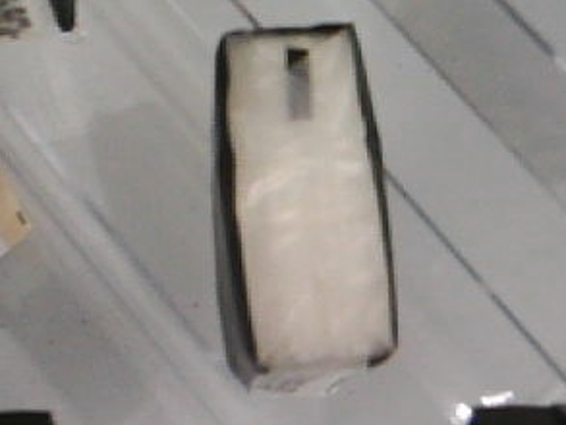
The spot at pixel (107, 406) is at a depth of 11 in.
The distance from the camera to the spot at pixel (414, 87) is 13 in.
Looking through the camera, the spot at pixel (379, 352) is about 6 in away.
The 3D distance between the spot at pixel (107, 406) and the spot at pixel (414, 87) comes to 6 in.
The spot at pixel (456, 155) is at a depth of 13 in.
The distance separating the spot at pixel (103, 153) and the spot at pixel (456, 155) is roughly 5 in.
From the look of it, the spot at pixel (118, 339) is 11 in from the camera.
The picture puts the spot at pixel (103, 153) at a depth of 12 in.
